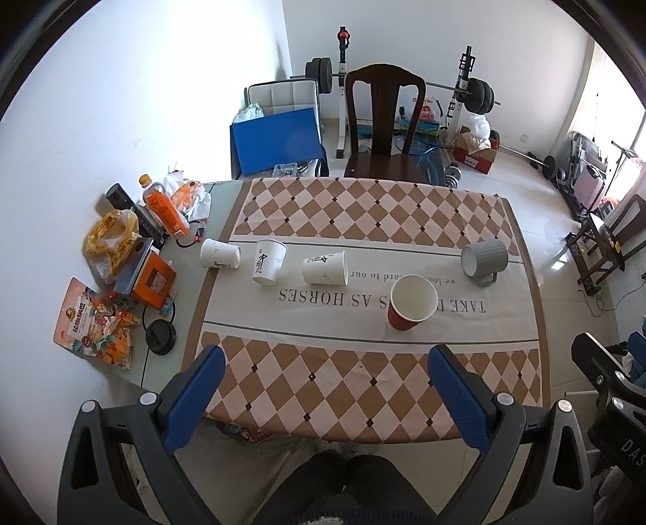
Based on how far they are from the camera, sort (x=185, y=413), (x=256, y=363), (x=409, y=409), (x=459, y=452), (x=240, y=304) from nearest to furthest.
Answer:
(x=185, y=413) → (x=409, y=409) → (x=256, y=363) → (x=240, y=304) → (x=459, y=452)

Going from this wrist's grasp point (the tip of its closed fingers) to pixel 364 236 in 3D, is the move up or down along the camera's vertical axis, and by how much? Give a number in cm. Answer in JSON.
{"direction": "up", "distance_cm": 12.8}

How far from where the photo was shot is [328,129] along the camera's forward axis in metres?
2.228

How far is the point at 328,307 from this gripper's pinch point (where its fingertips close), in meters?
0.404

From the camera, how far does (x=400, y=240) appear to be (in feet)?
1.986

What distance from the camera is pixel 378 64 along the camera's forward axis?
2.904 feet

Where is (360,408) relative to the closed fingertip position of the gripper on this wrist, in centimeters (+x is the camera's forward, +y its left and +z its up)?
(29.5, -6.9, -22.4)

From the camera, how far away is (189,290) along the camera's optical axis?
575mm

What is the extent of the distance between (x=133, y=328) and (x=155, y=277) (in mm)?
177

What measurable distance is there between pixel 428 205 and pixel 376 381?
500mm

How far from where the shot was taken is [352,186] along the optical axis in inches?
27.79

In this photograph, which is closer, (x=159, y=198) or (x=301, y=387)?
(x=301, y=387)

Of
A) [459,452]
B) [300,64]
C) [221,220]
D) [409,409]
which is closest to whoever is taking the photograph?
[409,409]

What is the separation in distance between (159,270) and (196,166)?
1.784 ft

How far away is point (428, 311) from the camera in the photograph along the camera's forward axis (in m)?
0.412

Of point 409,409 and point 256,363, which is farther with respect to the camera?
point 256,363

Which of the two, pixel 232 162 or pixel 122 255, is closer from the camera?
pixel 122 255

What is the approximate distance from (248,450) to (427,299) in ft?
2.829

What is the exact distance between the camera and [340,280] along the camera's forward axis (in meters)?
0.511

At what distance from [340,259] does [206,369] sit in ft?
1.406

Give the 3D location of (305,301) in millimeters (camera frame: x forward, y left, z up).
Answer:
(542, 43, -60)

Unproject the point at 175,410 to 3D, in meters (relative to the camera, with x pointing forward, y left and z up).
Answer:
(0.065, 0.052, -0.047)

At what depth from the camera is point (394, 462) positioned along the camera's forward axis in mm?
859

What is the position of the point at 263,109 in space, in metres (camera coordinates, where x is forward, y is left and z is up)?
(1.179, 0.352, 0.953)

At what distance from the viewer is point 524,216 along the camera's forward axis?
5.079ft

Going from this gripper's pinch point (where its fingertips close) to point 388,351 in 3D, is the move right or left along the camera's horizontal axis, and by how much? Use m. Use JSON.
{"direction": "right", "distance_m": 0.131}

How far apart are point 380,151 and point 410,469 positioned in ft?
5.501
